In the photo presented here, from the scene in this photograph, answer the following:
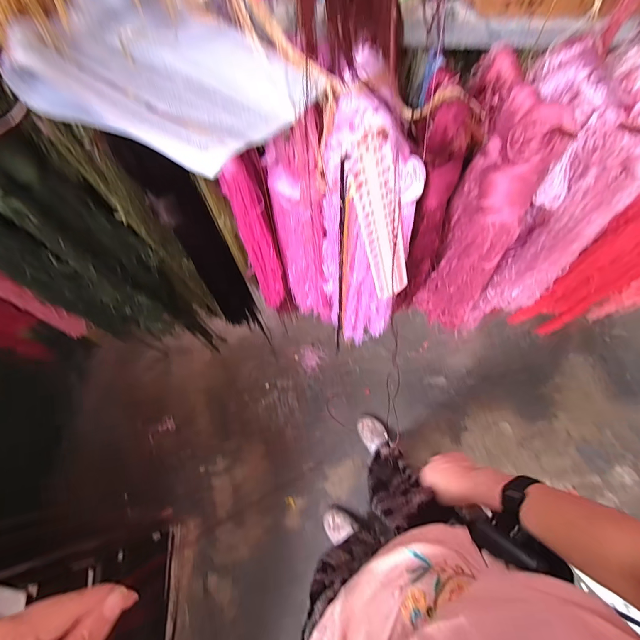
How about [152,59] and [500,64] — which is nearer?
[152,59]

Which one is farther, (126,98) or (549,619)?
(126,98)

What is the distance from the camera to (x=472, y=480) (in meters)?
0.427

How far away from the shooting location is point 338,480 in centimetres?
114.7

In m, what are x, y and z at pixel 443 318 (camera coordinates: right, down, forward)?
(0.270, -0.003, 0.713)

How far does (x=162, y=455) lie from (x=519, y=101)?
1.383 m

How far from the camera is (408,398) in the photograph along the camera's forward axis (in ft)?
4.102

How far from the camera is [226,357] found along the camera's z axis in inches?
51.89

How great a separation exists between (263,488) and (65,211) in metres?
1.019

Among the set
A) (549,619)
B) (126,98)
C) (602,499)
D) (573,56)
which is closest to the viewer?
(549,619)

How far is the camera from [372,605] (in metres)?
0.333

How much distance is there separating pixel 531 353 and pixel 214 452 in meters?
1.279

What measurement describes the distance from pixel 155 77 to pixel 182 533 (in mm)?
1212

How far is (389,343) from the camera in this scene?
131.5 centimetres

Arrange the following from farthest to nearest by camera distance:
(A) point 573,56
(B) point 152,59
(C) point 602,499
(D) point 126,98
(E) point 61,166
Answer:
(C) point 602,499 → (E) point 61,166 → (A) point 573,56 → (B) point 152,59 → (D) point 126,98

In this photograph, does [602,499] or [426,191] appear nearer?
[426,191]

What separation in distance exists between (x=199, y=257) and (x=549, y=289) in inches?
29.35

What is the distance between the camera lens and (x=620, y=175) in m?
0.492

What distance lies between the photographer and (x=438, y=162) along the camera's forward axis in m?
0.423

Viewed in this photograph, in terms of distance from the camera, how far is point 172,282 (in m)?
0.804

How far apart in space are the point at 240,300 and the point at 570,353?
1.277 m

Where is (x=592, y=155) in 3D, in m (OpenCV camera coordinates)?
(0.349, -0.212, 0.416)

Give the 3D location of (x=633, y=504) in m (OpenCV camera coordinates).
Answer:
(1.063, 0.626, 1.102)
